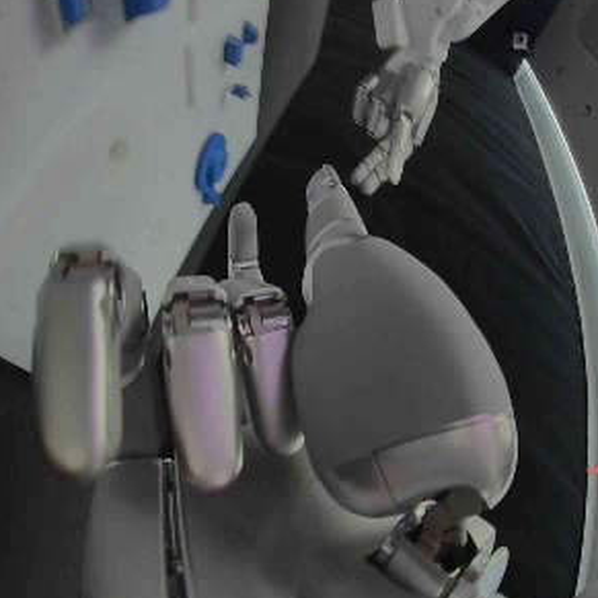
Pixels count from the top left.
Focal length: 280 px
How far away does the point at (335, 21) sit from the point where this was shot?
(A) 141.5 centimeters
(B) 215.3 centimeters
(A) 141.5 centimeters
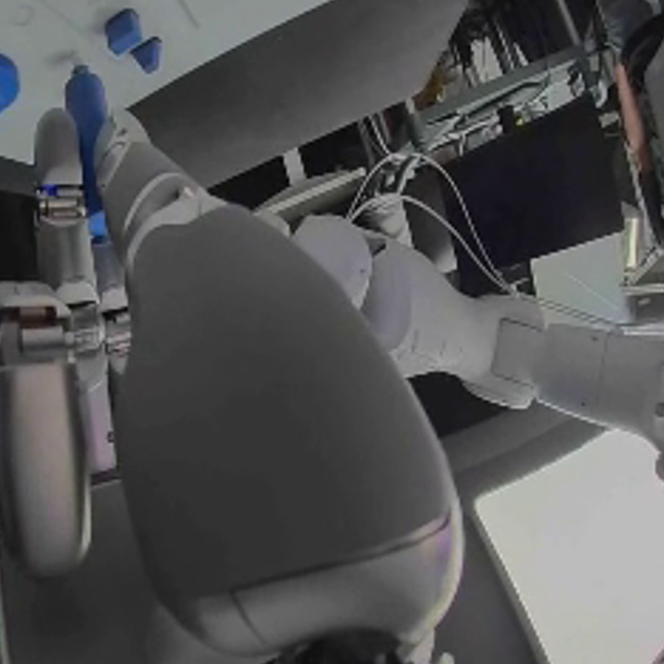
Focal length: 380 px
How far away does the point at (520, 177) sit from the point where this was shot?
(A) 45.1 centimeters
(B) 124.4 centimeters
(C) 74.9 centimeters
(D) 27.1 centimeters
(B) 124.4 centimeters
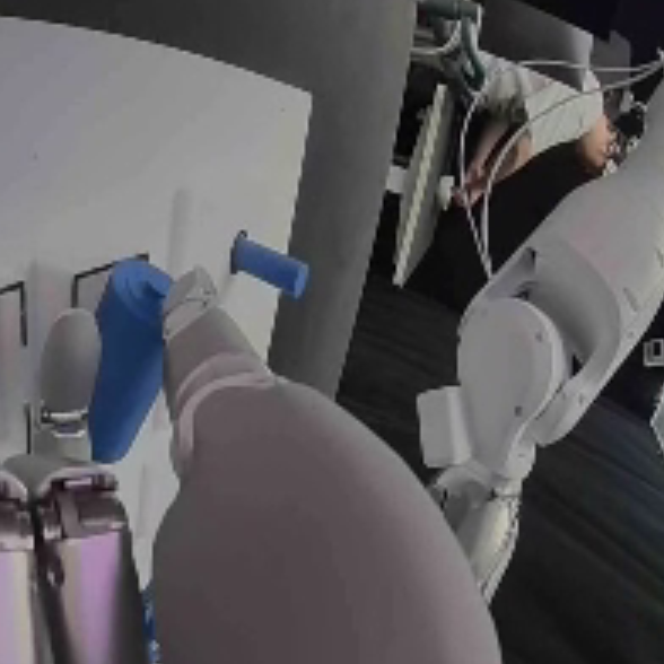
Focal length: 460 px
How far away does the point at (86, 157) sit from the point where this was shot?
(A) 27.4 centimeters
(B) 7.6 centimeters
(C) 14.4 centimeters
(D) 52.0 centimeters
(C) 14.4 centimeters
